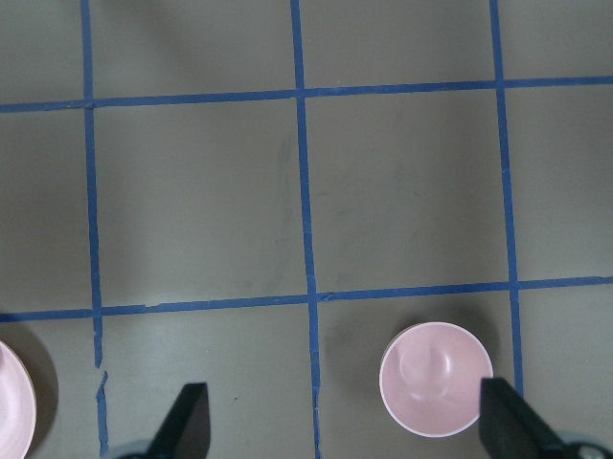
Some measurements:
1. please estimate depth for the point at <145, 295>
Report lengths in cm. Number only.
50.1
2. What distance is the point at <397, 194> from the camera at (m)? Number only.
0.513
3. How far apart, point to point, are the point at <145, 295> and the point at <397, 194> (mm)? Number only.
309
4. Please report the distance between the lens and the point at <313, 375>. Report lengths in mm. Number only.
508
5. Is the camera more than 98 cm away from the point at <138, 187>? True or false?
False
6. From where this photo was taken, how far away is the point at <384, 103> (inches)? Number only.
20.2
